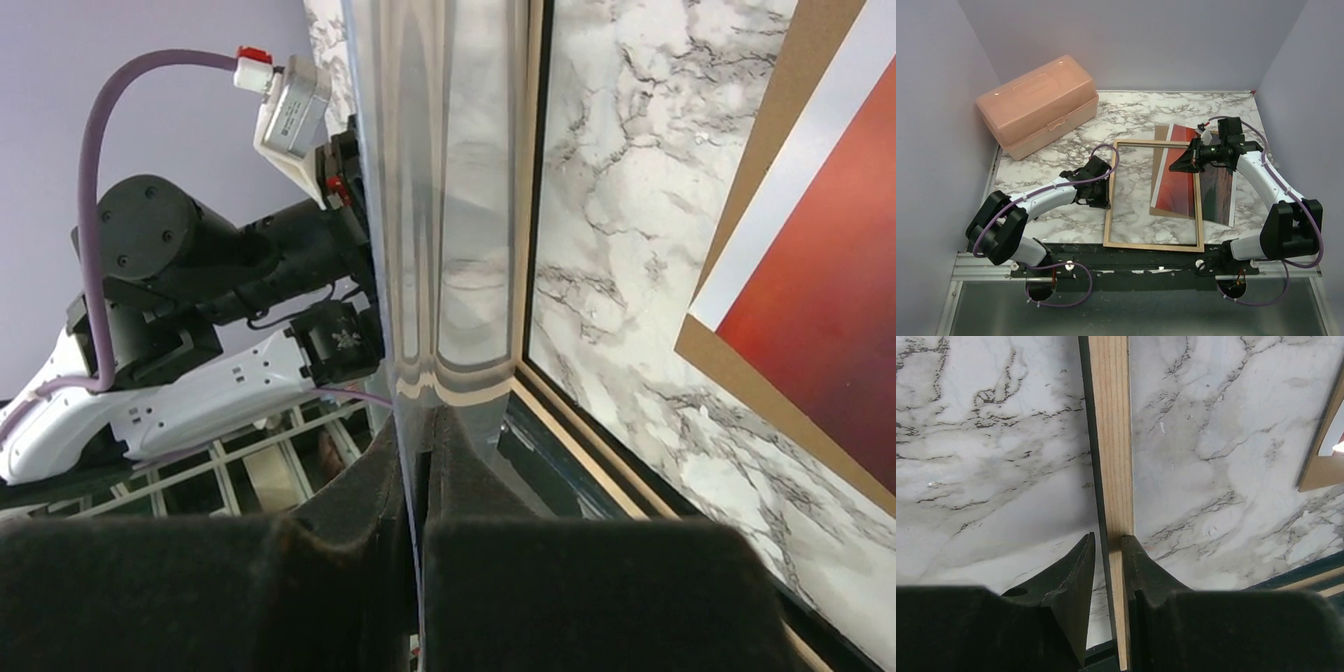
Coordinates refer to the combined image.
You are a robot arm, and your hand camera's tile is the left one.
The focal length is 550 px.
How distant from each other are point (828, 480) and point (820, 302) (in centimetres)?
8.9

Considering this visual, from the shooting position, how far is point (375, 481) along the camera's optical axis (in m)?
0.089

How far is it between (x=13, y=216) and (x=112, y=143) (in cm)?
14.3

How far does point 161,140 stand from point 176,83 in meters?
0.073

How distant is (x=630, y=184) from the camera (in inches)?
11.67

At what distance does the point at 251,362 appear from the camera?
56.3 centimetres

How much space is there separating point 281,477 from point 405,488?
2834mm

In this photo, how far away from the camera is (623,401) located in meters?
0.370

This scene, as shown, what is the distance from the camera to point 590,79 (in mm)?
295

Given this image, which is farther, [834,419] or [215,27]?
[215,27]

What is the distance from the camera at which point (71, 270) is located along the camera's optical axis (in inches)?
27.69

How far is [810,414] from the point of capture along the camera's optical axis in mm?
243

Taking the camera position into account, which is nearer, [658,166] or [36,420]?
[658,166]

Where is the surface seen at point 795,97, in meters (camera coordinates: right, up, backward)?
(0.129, 0.091, -0.203)

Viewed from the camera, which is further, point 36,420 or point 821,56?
point 36,420

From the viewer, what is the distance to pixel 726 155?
24.1cm

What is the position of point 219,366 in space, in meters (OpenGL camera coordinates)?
(-0.237, -0.028, -0.558)

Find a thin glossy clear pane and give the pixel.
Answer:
[450,211]
